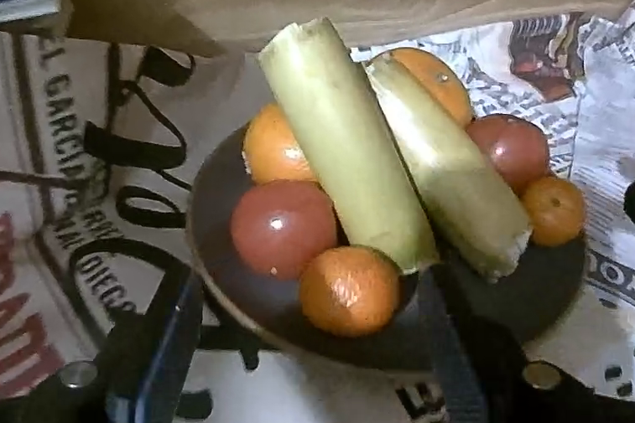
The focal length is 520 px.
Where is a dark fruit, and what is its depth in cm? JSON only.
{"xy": [285, 223], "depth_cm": 19.8}
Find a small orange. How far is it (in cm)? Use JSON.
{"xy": [351, 286], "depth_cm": 17.7}
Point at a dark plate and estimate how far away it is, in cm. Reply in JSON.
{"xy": [528, 301], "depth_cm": 20.4}
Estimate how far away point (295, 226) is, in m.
0.198
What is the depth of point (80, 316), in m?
0.197
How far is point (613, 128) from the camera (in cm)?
34.6
